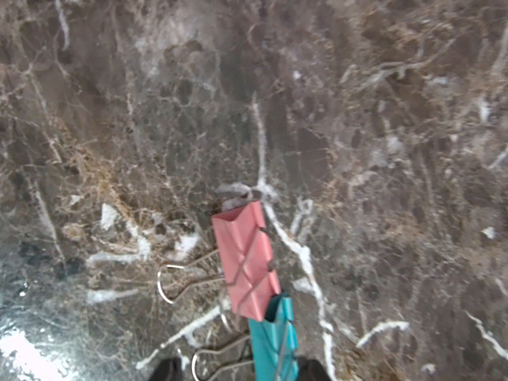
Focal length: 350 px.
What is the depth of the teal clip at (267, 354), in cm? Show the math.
Physical size ≈ 2.3 cm
Edges: (253, 357), (295, 351)
Apparent size = sqrt((295 - 253)^2 + (357 - 351)^2) = 42 px
Distance from the camera = focal length * physical size / apparent size = 350 * 2.3 / 42 = 19.2 cm
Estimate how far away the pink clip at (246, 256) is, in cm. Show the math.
Physical size ≈ 5.3 cm
Edges: (235, 208), (261, 320)
Apparent size = sqrt((261 - 235)^2 + (320 - 208)^2) = 115 px
Distance from the camera = focal length * physical size / apparent size = 350 * 5.3 / 115 = 16.1 cm
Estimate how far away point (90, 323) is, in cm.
16.5
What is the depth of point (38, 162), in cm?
15.1
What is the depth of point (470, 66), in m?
0.233
